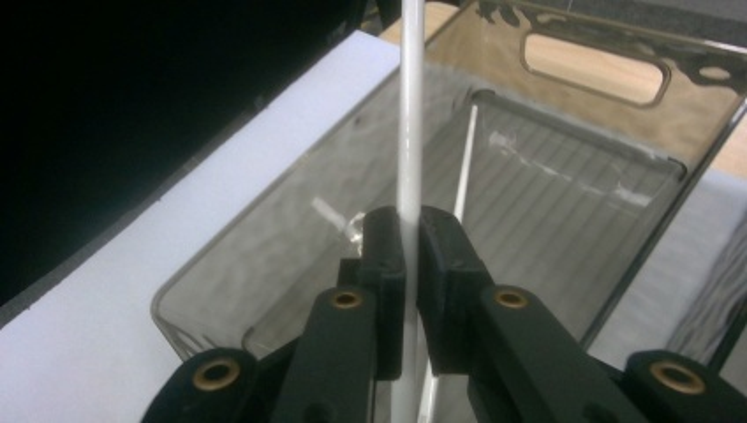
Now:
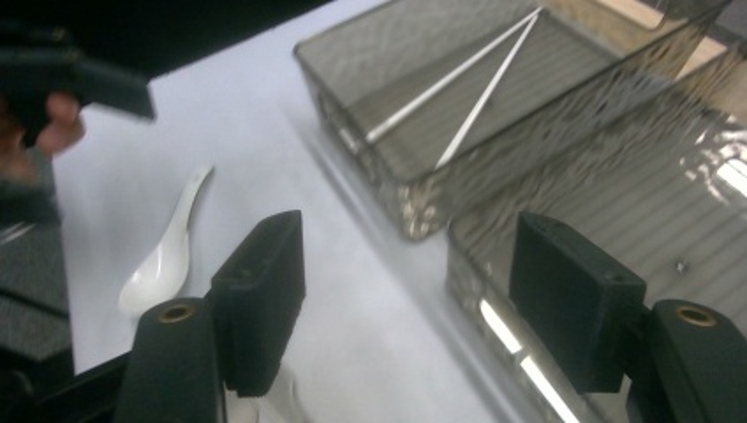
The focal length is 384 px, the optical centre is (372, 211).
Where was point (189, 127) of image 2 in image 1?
[59, 399]
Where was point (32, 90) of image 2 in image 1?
out of view
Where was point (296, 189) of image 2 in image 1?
out of view
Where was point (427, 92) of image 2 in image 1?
hidden
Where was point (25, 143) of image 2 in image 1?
out of view
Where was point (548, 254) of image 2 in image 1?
on the gripper
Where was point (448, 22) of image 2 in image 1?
[372, 157]
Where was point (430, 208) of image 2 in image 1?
out of view
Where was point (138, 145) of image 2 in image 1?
out of view
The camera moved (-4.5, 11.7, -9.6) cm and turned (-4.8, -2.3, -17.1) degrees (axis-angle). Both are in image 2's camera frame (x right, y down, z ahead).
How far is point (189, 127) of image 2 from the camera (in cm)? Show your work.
Match in image 1: (59, 399)
Lens distortion: small
Without the rotation = (59, 399) rotated by (4.8, 2.3, 17.1) degrees = (57, 265)
Shift in y = 265 − 127 = 138 px
Pixels from centre = 265 − 211 = 54 px
Depth = (focal length × move down − pixels from centre × move ahead) ÷ shift = (384 × 11.7 − 54 × (-9.6)) ÷ 138 = (4492.8 − (-518.4)) ÷ 138 = 5011.2 ÷ 138 = 36.3 cm
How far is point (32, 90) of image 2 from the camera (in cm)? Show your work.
Match in image 1: out of view, so can't triangulate
Depth by eye ≈ 19.3 cm
